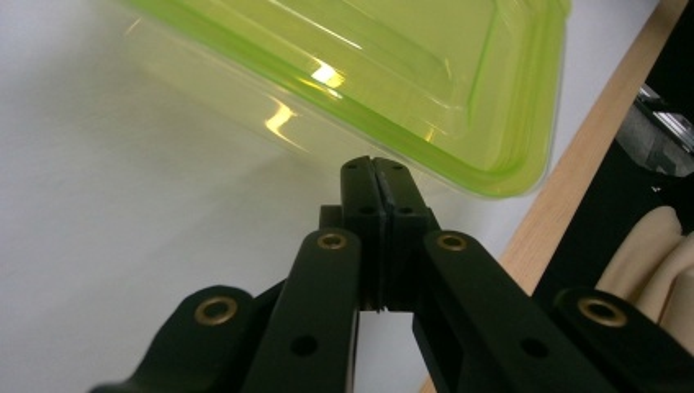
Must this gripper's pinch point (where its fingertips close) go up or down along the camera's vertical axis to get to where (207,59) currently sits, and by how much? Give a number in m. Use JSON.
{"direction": "up", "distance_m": 0.046}

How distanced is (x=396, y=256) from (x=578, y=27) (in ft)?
0.810

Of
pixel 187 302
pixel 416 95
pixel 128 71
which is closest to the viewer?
pixel 187 302

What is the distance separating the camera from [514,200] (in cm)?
17.3

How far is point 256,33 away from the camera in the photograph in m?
0.151

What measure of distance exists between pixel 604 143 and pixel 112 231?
10.11 inches

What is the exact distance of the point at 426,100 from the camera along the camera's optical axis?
6.72 inches

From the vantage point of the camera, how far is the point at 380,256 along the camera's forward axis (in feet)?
0.273

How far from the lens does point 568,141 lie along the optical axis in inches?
7.85

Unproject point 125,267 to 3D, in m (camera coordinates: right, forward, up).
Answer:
(-0.065, 0.104, -0.021)

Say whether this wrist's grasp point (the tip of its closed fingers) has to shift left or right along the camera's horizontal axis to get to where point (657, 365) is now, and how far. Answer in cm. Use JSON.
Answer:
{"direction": "right", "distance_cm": 3.8}

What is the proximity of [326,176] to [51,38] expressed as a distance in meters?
0.104

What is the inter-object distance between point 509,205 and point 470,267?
0.117 metres

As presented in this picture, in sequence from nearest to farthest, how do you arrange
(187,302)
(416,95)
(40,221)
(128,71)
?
(187,302)
(40,221)
(128,71)
(416,95)

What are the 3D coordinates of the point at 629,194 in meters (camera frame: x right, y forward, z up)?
(0.268, 0.334, 0.003)

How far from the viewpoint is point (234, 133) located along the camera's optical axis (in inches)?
5.22

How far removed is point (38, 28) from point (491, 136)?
7.65 inches

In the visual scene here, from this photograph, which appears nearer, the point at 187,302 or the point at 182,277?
the point at 187,302

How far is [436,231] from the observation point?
0.081 metres

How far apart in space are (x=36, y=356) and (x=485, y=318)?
0.109m

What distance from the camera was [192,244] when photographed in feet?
0.369

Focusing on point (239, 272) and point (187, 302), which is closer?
point (187, 302)

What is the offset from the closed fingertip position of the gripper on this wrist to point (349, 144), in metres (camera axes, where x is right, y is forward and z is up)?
(-0.004, 0.029, 0.015)

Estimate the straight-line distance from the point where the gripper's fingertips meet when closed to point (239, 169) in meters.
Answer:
0.048

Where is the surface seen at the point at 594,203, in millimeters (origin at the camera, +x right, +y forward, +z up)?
(218, 311, -6)

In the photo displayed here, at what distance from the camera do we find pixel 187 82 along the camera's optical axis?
133mm

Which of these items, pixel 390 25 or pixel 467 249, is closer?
pixel 467 249
